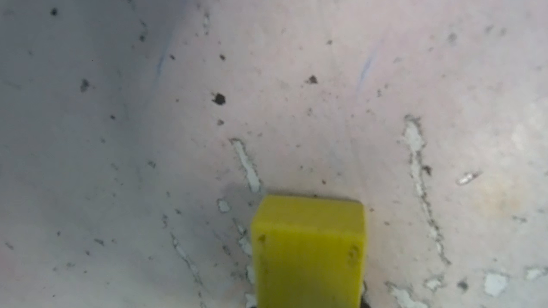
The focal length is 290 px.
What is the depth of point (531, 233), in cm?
7.3
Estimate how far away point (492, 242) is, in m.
0.076
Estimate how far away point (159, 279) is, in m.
0.107
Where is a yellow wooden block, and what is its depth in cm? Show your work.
Location: (306, 233)
Edge pixels: (256, 290), (361, 290)
Size in the image = 361 - 256 = 105 px
Physical size ~ 2.8 cm
Depth = focal length * physical size / size in the image = 290 * 2.8 / 105 = 7.7 cm
